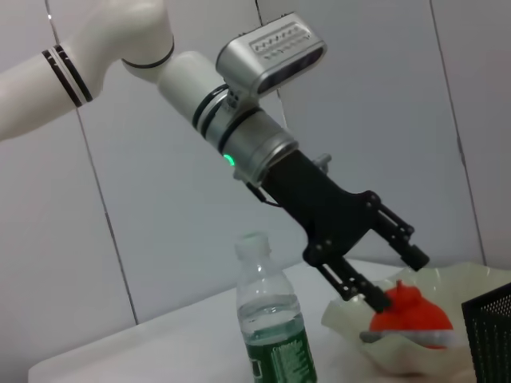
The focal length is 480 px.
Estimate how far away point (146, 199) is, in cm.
88.0
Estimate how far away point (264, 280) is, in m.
0.448
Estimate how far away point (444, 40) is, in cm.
66.8
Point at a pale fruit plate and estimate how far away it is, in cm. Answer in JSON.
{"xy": [449, 286], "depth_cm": 59.1}
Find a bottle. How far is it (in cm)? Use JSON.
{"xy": [270, 318], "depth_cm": 43.7}
